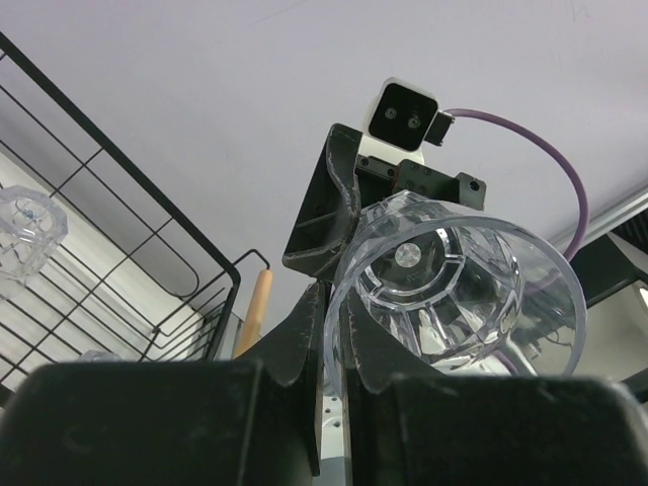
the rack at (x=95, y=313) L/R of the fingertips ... left
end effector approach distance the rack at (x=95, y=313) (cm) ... 16.2
